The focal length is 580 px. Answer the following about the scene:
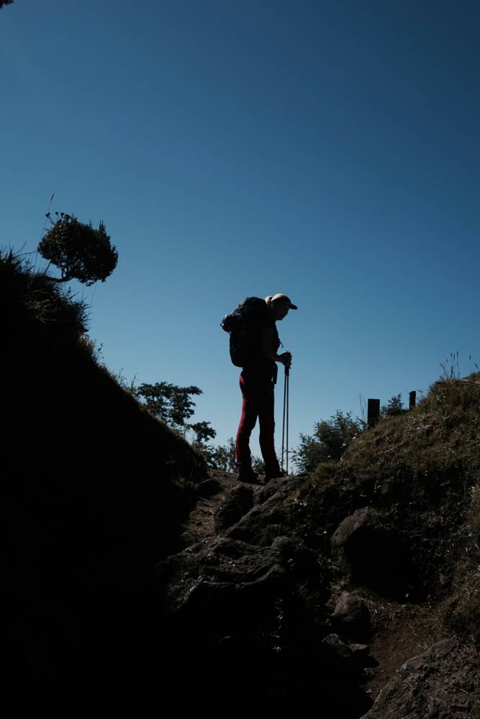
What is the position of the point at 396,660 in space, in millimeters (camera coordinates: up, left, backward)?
(-2459, -1275, -4742)

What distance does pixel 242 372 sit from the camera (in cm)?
931

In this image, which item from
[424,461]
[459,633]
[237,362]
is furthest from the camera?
[237,362]

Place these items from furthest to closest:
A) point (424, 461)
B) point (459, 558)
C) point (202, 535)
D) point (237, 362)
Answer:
point (237, 362) > point (202, 535) > point (424, 461) > point (459, 558)

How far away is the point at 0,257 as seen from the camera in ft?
29.4

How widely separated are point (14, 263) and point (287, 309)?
4.33 m

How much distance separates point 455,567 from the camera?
5332 millimetres

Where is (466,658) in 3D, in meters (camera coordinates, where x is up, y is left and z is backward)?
(-2.11, -1.60, -4.11)

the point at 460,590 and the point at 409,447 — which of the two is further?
the point at 409,447

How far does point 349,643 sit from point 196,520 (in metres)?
3.64

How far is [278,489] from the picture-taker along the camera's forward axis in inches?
297

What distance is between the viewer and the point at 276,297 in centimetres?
937

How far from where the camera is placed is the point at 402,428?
23.5 feet

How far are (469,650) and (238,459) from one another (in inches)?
225

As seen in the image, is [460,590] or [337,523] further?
[337,523]

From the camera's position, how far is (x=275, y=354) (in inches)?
361

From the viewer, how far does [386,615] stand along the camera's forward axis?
534 centimetres

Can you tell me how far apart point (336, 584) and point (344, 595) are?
1.22 feet

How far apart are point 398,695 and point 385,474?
2880mm

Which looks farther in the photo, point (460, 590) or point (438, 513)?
point (438, 513)

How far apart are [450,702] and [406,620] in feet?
4.63

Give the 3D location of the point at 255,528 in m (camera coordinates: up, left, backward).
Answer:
(-2.00, -0.18, -6.88)

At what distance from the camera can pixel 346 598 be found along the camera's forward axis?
549cm
